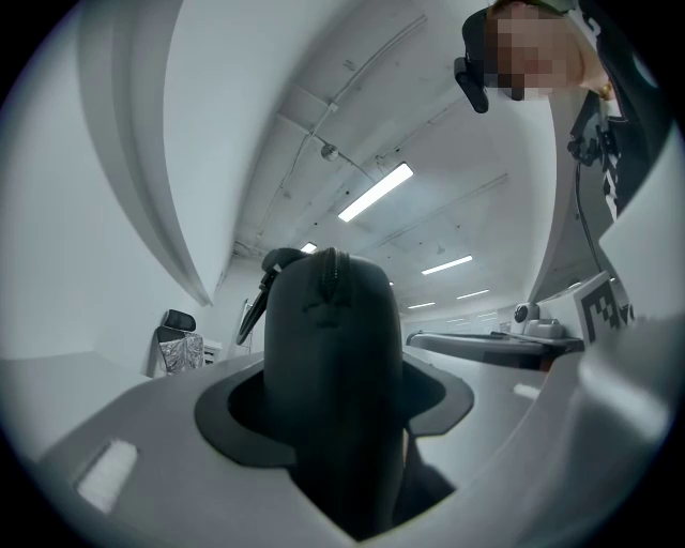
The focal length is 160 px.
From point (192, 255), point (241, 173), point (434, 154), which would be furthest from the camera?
point (434, 154)

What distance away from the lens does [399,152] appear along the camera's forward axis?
6.116 feet

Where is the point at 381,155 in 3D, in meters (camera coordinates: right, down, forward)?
(0.571, -1.570, 1.892)

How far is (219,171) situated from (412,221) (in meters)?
3.24

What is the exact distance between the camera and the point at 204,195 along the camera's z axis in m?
0.80

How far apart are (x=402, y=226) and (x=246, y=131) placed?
10.326ft

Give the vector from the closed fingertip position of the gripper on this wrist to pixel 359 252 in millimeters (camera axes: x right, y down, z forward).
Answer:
(515, -557, 4180)

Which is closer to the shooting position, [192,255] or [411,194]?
[192,255]

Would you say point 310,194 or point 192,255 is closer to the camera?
point 192,255

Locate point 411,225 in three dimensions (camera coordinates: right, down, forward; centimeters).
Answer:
(150.8, -95.6, 315.7)

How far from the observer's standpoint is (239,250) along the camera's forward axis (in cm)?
411.0

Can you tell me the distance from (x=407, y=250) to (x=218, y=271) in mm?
4431

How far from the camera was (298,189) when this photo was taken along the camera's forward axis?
2492 millimetres

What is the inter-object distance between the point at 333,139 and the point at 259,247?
3287 millimetres

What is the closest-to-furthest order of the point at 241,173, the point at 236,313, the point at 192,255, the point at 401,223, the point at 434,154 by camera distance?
the point at 192,255
the point at 241,173
the point at 434,154
the point at 401,223
the point at 236,313

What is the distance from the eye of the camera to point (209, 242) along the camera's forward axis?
135.6 centimetres

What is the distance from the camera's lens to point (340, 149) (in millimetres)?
1851

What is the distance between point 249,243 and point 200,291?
2024 millimetres

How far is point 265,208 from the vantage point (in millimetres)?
2663

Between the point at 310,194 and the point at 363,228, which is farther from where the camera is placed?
the point at 363,228

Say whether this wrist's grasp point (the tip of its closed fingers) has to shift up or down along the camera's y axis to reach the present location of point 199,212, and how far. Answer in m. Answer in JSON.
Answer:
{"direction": "up", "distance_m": 0.437}

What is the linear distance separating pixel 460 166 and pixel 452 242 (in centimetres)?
213.1

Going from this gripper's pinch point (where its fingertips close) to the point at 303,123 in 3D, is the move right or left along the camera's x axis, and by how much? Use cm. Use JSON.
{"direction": "left", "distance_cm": 39.7}

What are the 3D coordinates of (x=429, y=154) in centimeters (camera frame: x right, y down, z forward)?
(127.0, -164.0, 181.3)

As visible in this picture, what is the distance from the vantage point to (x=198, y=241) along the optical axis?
1.03 m

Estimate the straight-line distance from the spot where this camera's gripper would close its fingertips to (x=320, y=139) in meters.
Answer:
2.04

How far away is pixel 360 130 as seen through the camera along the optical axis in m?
1.59
